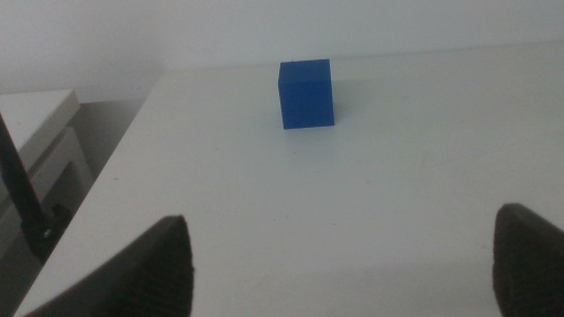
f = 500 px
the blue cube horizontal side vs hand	Left
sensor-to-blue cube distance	0.471 m
